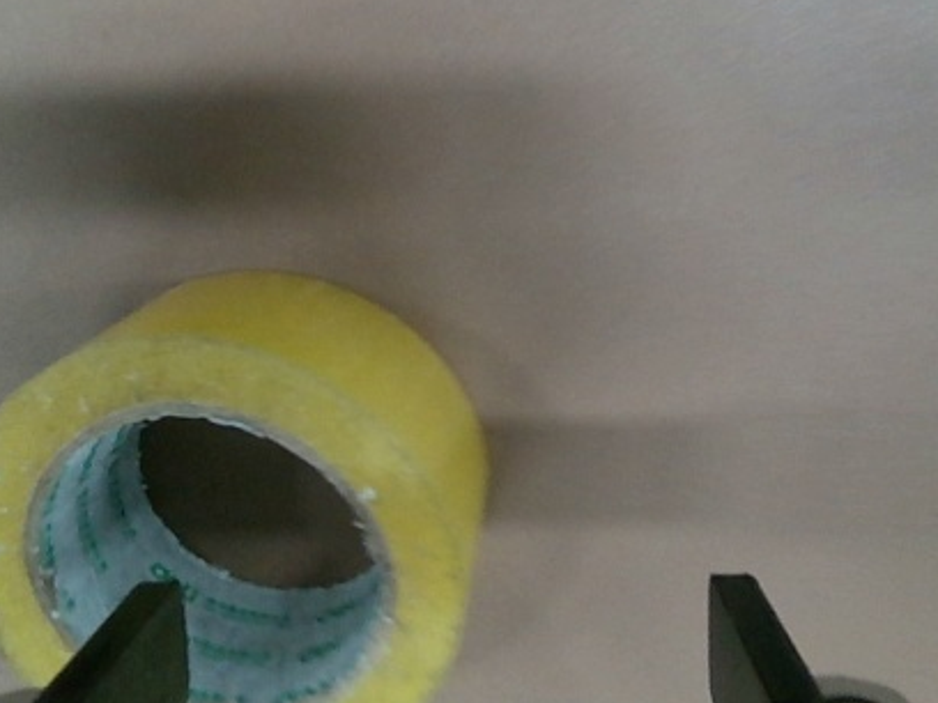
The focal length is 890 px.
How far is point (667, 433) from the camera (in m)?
0.22
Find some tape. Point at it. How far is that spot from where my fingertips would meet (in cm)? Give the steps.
Where the fingertips would meet: pixel (448, 593), depth: about 16.4 cm
Tape: pixel (309, 674), depth: about 20.9 cm
Ahead = object depth - fingertip depth = 20.9 - 16.4 = 4.5 cm
Right of the fingertips: about -3.6 cm
Down from the fingertips: about 3.6 cm
Distance = sqrt(ahead^2 + right^2 + down^2) = sqrt(4.5^2 + (-3.6)^2 + 3.6^2) = 6.8 cm
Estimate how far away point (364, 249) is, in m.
0.21
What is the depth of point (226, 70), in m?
0.20
